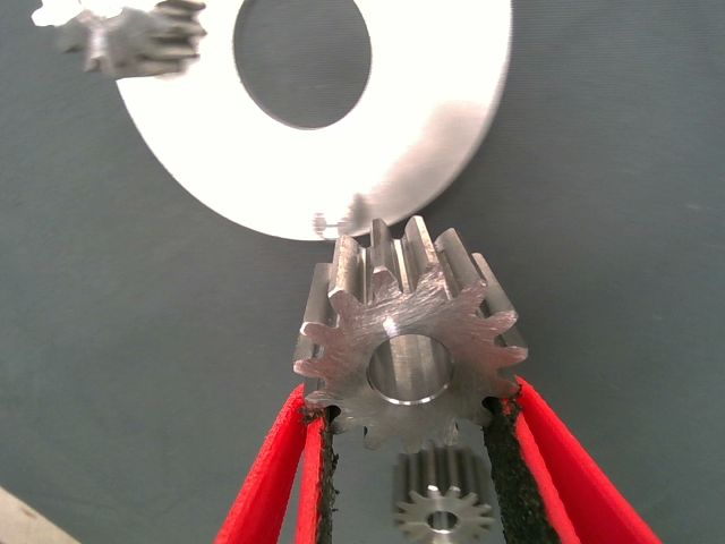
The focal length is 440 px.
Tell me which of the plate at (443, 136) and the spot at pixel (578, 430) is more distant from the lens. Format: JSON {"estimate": "spot at pixel (578, 430)"}
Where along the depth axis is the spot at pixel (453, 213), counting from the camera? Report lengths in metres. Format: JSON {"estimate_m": 0.17}
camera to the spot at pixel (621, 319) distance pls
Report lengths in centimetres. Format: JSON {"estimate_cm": 19}
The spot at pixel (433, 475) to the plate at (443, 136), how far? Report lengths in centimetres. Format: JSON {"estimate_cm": 16}
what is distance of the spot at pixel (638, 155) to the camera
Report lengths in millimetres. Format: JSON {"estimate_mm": 158}
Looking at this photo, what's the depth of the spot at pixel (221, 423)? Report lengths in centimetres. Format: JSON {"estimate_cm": 23}
